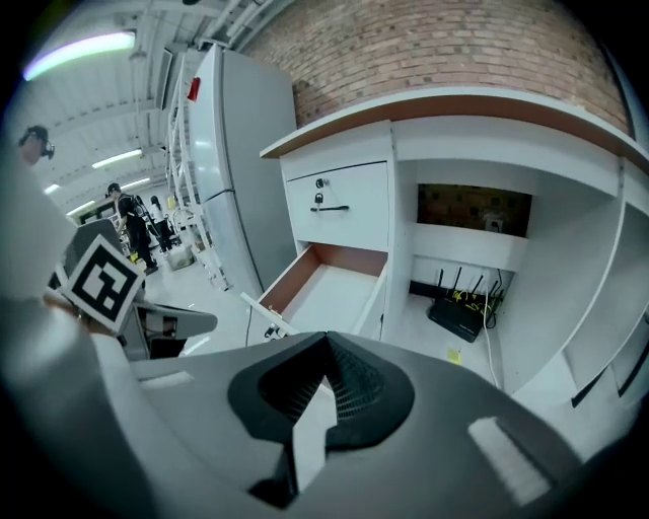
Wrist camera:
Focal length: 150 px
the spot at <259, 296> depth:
31.5 inches
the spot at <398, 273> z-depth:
15.6 inches
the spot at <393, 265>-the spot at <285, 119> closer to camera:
the spot at <393, 265>
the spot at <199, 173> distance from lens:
27.1 inches
